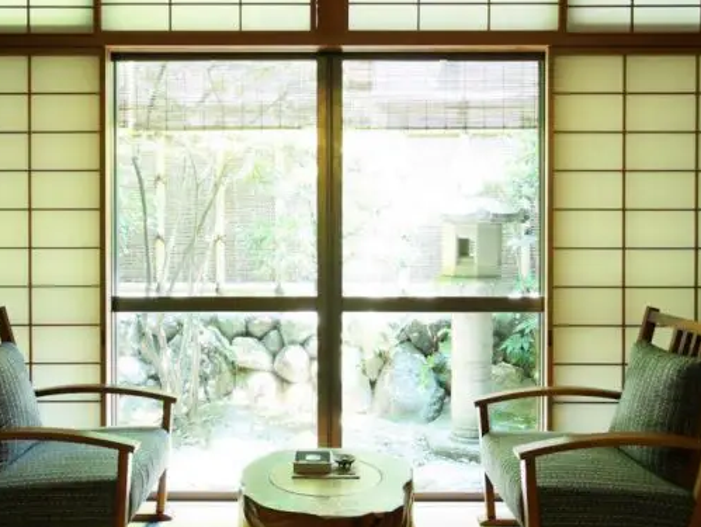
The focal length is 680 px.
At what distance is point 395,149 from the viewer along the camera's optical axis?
11.9ft

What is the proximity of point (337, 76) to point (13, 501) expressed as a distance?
96.7 inches

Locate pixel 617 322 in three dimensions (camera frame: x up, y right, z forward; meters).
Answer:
(-0.31, 1.40, 3.62)

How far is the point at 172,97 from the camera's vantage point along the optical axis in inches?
141

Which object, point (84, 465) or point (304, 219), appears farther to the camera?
point (304, 219)

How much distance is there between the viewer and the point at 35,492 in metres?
2.44

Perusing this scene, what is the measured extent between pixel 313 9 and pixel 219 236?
1.29 metres

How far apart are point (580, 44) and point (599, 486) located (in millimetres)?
2225

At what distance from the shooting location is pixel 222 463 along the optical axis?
3.76 m

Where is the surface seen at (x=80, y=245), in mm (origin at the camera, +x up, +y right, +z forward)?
(96, -1416, 3524)

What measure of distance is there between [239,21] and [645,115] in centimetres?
218

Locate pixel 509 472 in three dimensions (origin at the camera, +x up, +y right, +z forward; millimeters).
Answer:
(-822, 622, 2701)

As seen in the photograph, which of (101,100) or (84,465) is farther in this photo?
(101,100)

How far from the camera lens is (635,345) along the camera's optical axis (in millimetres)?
3094

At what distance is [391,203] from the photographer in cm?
365

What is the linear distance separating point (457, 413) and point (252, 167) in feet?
5.81

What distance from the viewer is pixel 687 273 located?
362cm

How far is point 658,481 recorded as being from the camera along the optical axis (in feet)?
8.50

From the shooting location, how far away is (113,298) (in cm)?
357

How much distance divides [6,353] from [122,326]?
0.82 meters

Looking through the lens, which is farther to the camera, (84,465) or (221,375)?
(221,375)
